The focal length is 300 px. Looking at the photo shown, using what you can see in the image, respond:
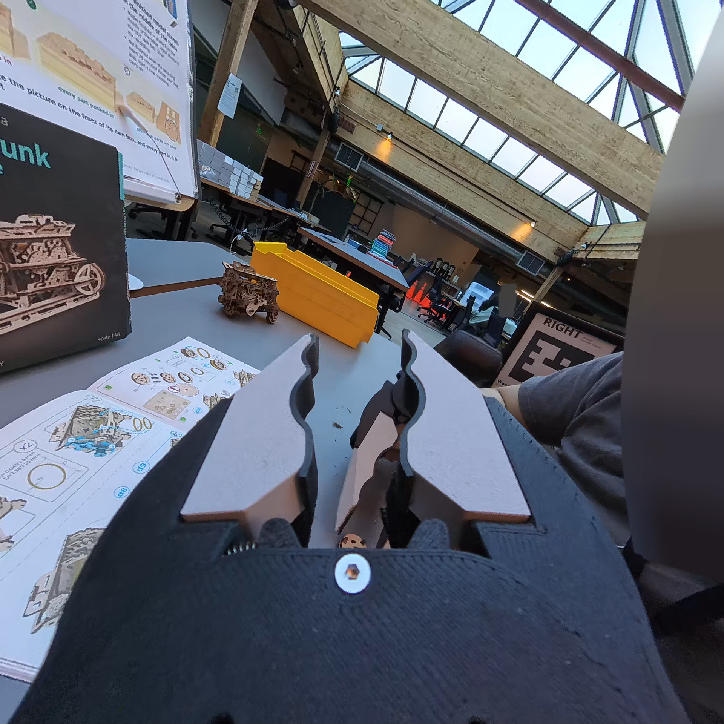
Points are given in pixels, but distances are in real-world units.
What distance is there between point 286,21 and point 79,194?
6.92 meters

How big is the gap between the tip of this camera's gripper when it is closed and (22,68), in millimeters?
345

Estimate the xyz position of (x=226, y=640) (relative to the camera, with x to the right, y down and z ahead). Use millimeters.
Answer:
(-19, 40, 43)

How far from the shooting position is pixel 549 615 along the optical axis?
0.04m

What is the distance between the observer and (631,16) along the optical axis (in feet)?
14.48

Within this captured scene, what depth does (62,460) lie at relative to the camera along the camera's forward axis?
194 millimetres

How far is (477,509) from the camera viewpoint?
0.208ft

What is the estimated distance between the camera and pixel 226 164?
2.84m

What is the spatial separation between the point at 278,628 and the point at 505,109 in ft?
16.50

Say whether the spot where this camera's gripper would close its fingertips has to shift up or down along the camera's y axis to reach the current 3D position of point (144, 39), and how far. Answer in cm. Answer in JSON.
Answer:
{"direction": "up", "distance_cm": 33.2}

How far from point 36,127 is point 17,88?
0.08 meters

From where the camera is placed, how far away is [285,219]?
477.7 centimetres

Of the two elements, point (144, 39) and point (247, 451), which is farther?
point (144, 39)

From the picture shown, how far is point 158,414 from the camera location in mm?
263

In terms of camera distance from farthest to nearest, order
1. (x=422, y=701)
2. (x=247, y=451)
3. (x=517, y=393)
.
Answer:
(x=517, y=393), (x=247, y=451), (x=422, y=701)

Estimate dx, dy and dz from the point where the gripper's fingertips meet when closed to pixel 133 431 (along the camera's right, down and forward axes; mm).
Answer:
(-176, 68, 81)

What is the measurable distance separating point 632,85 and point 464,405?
7.40 m

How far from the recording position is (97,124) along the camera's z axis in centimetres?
29.4

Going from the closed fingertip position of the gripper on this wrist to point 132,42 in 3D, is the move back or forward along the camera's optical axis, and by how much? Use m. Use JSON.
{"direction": "forward", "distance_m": 0.162}

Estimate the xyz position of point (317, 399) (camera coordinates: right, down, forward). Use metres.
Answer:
(-0.061, 0.052, 0.415)

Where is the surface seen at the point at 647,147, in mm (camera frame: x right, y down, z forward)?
(3411, -2564, 3627)

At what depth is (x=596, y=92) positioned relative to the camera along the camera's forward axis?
4756mm

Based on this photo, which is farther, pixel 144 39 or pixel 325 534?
pixel 144 39

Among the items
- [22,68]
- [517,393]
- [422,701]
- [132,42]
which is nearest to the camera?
[422,701]

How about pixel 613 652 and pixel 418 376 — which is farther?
pixel 418 376

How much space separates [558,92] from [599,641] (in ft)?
17.16

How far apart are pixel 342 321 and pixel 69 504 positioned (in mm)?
509
